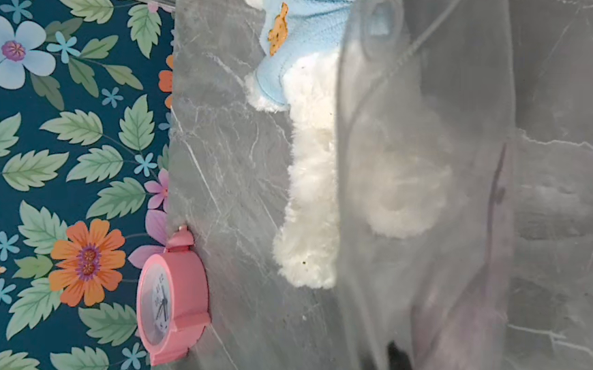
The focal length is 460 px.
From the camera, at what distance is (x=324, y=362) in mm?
421

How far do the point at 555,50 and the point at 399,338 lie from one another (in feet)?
0.612

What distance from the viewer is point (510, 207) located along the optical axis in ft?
0.918

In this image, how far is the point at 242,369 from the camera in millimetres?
522

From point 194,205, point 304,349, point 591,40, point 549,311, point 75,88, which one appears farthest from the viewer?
point 75,88

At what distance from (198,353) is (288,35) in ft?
1.356

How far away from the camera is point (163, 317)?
1.888ft

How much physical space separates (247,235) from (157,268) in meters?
0.140

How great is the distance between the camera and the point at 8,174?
64.7 cm

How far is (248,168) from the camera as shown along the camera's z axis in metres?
0.522

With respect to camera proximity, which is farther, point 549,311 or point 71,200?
point 71,200

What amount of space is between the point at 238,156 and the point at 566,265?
370 millimetres

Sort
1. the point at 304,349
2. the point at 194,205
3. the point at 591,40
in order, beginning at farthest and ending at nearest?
the point at 194,205 > the point at 304,349 > the point at 591,40

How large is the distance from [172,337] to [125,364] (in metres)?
0.206

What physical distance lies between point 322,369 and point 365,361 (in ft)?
1.146

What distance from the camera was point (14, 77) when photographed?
0.647 m

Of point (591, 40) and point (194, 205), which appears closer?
point (591, 40)

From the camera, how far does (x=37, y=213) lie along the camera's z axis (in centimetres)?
66.7

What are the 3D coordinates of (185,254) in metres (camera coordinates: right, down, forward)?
(-0.128, 0.073, 0.603)

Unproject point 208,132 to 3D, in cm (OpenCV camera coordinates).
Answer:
(-10.4, -6.6, 59.8)

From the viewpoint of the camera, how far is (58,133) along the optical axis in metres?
0.679

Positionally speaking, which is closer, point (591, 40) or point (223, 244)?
point (591, 40)

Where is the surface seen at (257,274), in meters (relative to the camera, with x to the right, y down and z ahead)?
(-0.034, 0.082, 0.501)
